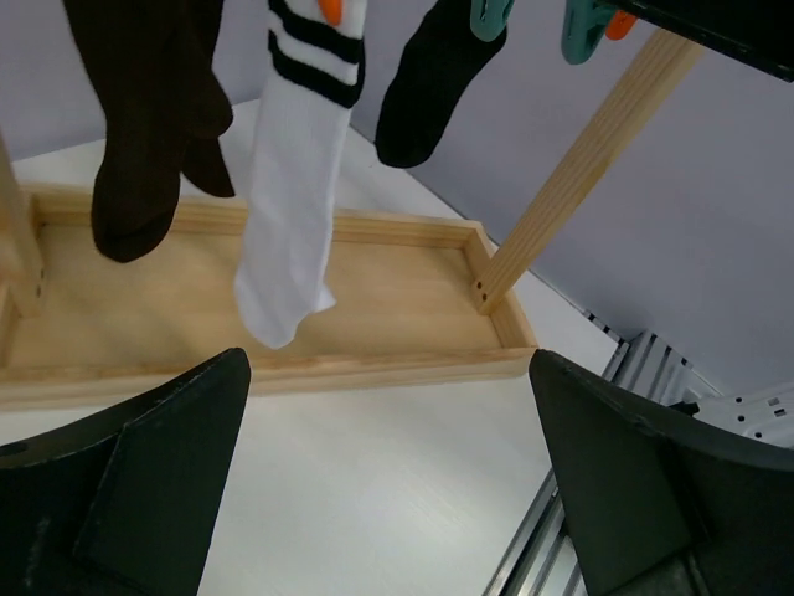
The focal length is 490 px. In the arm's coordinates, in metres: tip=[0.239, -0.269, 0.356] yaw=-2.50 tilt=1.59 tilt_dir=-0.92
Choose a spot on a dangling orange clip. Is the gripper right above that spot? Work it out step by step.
Dangling orange clip: at (622, 24)
Going straight down, the gripper lands at: (253, 589)
Gap right in the picture ≈ 0.086 m
Gap up in the picture ≈ 0.168 m
Picture right, in the arm's axes = (cos(yaw), sin(yaw)) = (cos(-2.50), sin(-2.50)) = (-0.801, -0.598)
Picture up, in the arm's axes = (-sin(yaw), cos(yaw)) = (0.598, -0.801)
Move = gap right × picture right + gap up × picture up = 0.086 × (-0.801, -0.598) + 0.168 × (0.598, -0.801) = (0.032, -0.186) m
New position = tip + move = (0.239, -0.269) + (0.032, -0.186) = (0.271, -0.455) m
Length of the move = √(0.032² + (-0.186)²) = 0.189 m
Lined up (within 0.02 m)? 0.189 ≥ 0.02, so no
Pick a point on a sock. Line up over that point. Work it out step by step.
Sock: at (315, 73)
Going straight down, the gripper lands at: (253, 589)
Gap right in the picture ≈ -0.045 m (measured parallel to the ground, though from here the point appears right of the landing spot)
Gap up in the picture ≈ 0.120 m
Picture right, in the arm's axes = (cos(yaw), sin(yaw)) = (cos(-2.50), sin(-2.50)) = (-0.801, -0.598)
Picture up, in the arm's axes = (-sin(yaw), cos(yaw)) = (0.598, -0.801)
Move = gap right × picture right + gap up × picture up = -0.045 × (-0.801, -0.598) + 0.120 × (0.598, -0.801) = (0.108, -0.069) m
New position = tip + move = (0.239, -0.269) + (0.108, -0.069) = (0.347, -0.338) m
Length of the move = √(0.108² + (-0.069)²) = 0.128 m
Lined up before moving (within 0.02 m)? 0.128 ≥ 0.02, so no
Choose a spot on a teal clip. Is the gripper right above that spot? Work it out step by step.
Teal clip: at (577, 44)
Going straight down, the gripper lands at: (253, 589)
Gap right in the picture ≈ 0.067 m
Gap up in the picture ≈ 0.158 m
Picture right, in the arm's axes = (cos(yaw), sin(yaw)) = (cos(-2.50), sin(-2.50)) = (-0.801, -0.598)
Picture up, in the arm's axes = (-sin(yaw), cos(yaw)) = (0.598, -0.801)
Move = gap right × picture right + gap up × picture up = 0.067 × (-0.801, -0.598) + 0.158 × (0.598, -0.801) = (0.041, -0.167) m
New position = tip + move = (0.239, -0.269) + (0.041, -0.167) = (0.280, -0.436) m
Length of the move = √(0.041² + (-0.167)²) = 0.172 m
Lined up (within 0.02 m)? 0.172 ≥ 0.02, so no
